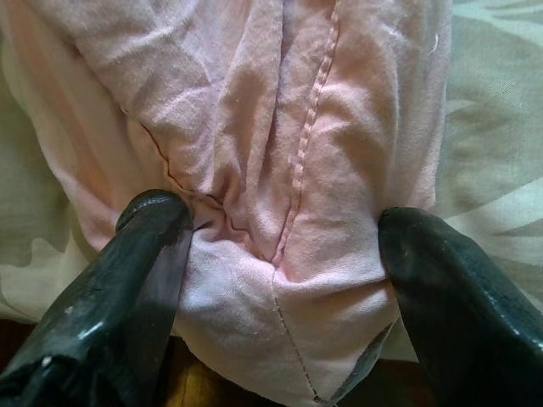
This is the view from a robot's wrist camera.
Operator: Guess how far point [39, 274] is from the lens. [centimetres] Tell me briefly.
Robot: It's roughly 13.1 cm from the lens.
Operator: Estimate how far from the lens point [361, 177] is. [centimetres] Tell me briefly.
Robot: Around 9.0 cm.
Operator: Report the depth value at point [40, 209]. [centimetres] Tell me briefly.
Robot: It's 12.4 cm away.
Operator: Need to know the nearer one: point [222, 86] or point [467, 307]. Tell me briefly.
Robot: Pretty sure it's point [467, 307].
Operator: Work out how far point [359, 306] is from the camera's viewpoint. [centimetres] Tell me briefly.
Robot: Estimated at 9.2 cm.
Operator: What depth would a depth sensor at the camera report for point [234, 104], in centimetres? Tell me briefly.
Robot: Close to 8.7 cm.
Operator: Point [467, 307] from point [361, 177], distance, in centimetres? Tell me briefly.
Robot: roughly 4.0 cm
